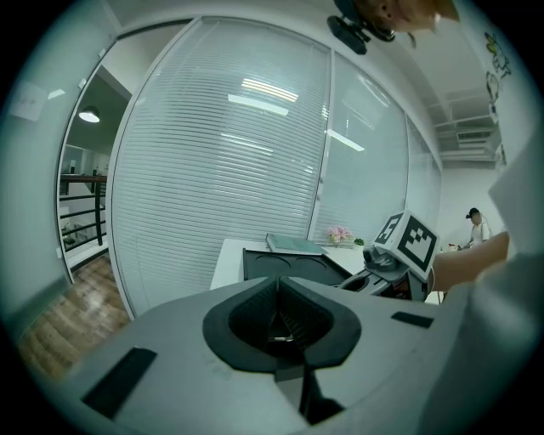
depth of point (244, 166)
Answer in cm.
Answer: Its depth is about 55.6 cm.
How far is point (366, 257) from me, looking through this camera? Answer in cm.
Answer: 17.3 cm or so.
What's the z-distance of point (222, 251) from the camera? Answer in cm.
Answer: Point (222, 251) sits about 44.3 cm away.
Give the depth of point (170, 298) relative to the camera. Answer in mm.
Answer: Its depth is about 539 mm.
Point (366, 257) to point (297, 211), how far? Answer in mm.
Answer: approx 490 mm
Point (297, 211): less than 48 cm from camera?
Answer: Nope.
